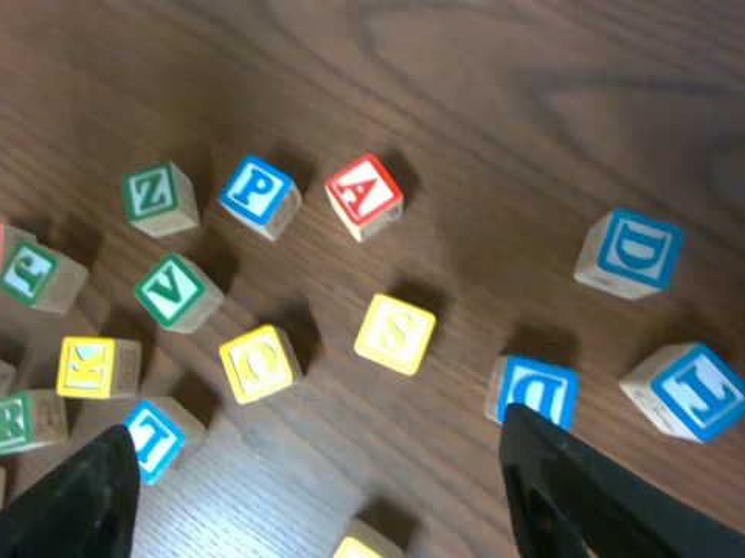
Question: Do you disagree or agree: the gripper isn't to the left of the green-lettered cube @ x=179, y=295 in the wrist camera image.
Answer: Agree.

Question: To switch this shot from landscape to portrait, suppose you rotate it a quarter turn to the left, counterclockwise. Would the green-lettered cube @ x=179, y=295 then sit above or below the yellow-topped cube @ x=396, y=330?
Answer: Below.

